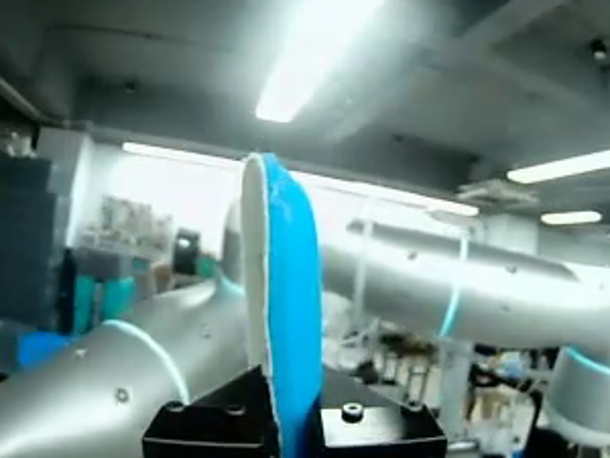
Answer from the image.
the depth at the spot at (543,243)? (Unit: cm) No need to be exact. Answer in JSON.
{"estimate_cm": 549}
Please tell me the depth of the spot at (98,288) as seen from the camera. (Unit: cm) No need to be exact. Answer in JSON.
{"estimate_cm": 177}
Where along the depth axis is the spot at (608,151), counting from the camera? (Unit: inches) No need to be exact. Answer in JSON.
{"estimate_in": 110}
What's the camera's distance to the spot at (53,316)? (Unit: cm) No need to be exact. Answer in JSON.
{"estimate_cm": 159}
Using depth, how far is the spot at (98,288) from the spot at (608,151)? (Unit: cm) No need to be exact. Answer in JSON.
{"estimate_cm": 365}
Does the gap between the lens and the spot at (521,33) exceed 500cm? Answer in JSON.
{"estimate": false}
